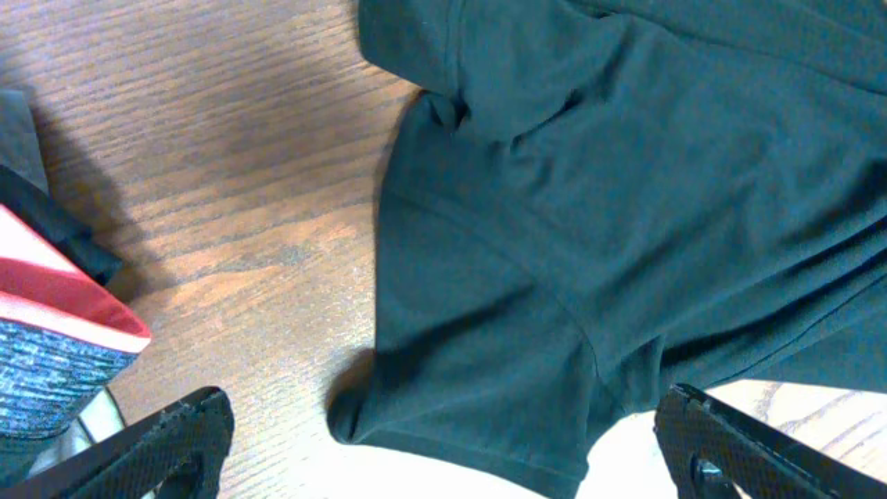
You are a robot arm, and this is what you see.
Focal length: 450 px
L/R offset to the smaller black garment located at (29,203) from the tips?
Around 170 mm to the left.

Robot, how far forward along the approach axis is the smaller black garment located at (29,203) from your fingertips?
Approximately 101 mm.

